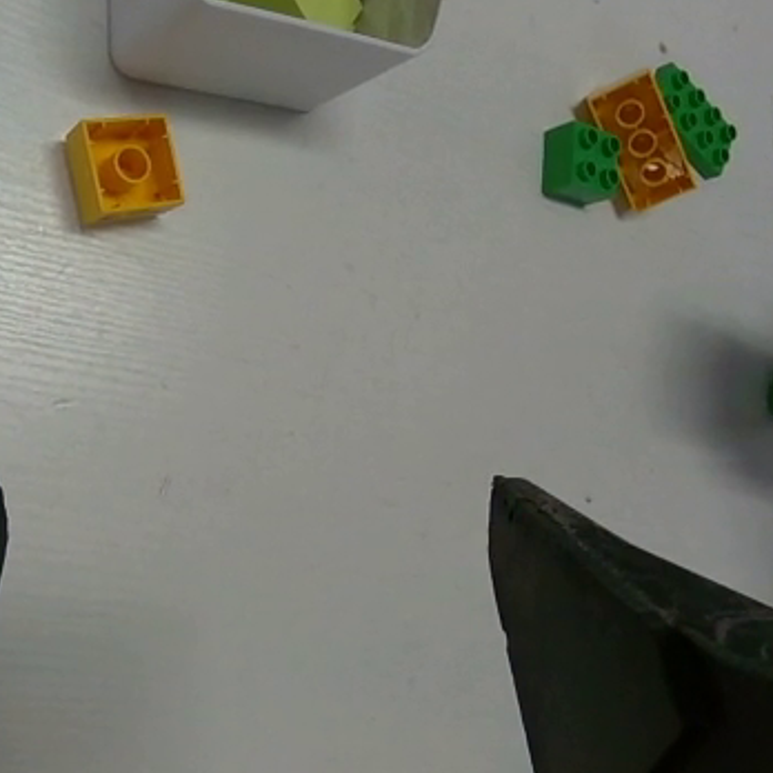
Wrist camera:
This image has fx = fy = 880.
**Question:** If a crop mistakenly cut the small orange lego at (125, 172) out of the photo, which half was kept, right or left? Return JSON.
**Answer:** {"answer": "right"}

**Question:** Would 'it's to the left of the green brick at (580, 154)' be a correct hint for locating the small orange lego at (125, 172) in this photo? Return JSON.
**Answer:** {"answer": "yes"}

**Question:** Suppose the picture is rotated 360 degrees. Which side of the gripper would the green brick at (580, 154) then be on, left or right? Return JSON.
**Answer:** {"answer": "right"}

